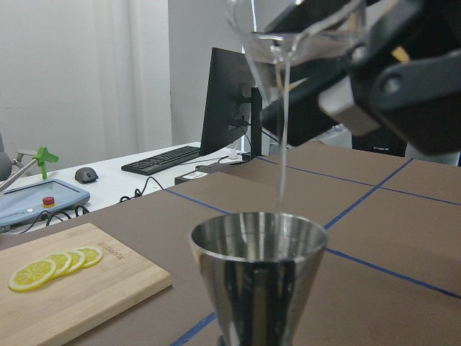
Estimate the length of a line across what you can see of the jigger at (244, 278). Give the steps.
Physical span ≈ 6.8 cm
Edges: (202, 278), (314, 278)
Apparent span = 314 − 202 = 112 px
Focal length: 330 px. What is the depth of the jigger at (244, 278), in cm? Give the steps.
Depth = focal length × physical span / apparent span = 330 × 6.8 / 112 = 20.0 cm
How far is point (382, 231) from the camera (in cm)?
65.2
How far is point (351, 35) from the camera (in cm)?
14.5
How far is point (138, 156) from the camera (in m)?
1.528
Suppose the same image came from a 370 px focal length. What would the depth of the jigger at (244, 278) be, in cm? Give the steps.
Depth = focal length × physical span / apparent span = 370 × 6.8 / 112 = 22.5 cm
